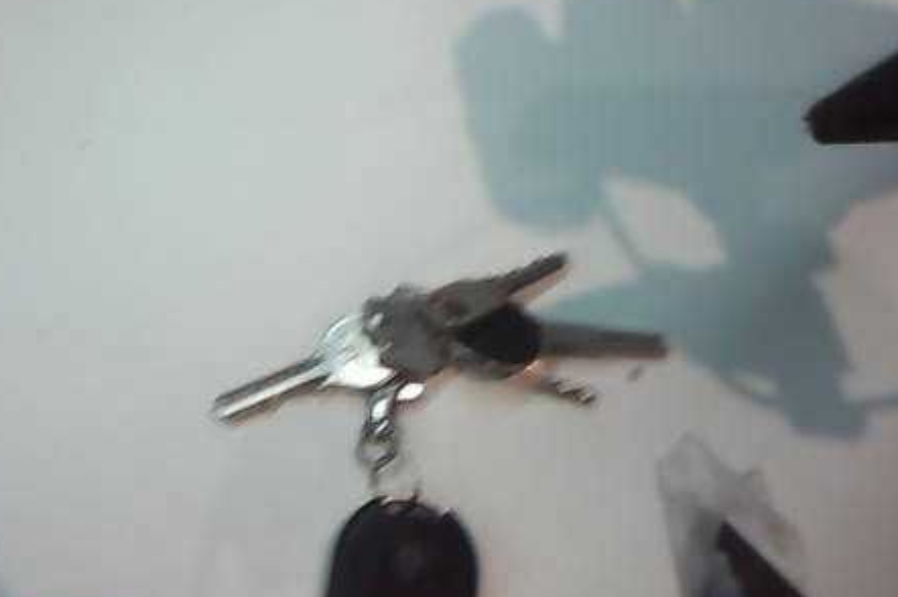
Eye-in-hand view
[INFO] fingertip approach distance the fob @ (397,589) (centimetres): 7.4
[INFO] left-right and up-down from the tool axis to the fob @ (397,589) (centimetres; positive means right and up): [0.5, -10.7]
